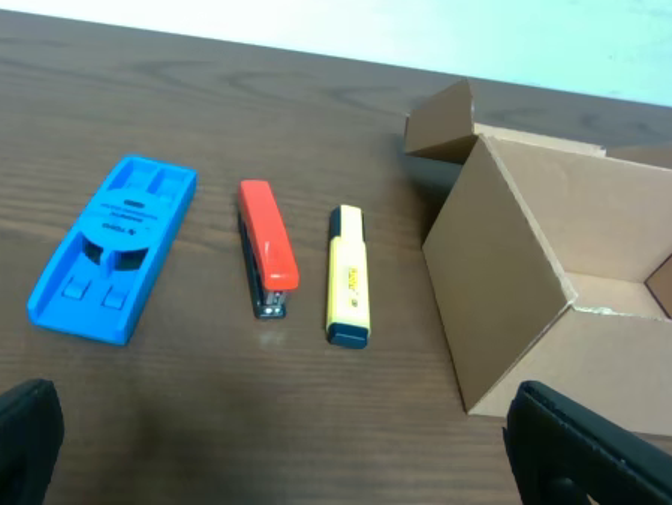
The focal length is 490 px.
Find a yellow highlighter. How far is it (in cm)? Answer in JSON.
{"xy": [347, 297], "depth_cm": 29.5}
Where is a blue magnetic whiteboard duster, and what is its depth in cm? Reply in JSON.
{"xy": [92, 289], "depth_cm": 26.8}
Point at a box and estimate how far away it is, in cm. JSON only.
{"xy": [591, 243], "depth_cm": 33.6}
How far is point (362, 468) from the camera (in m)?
0.235
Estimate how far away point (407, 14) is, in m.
0.583
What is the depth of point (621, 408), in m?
0.259
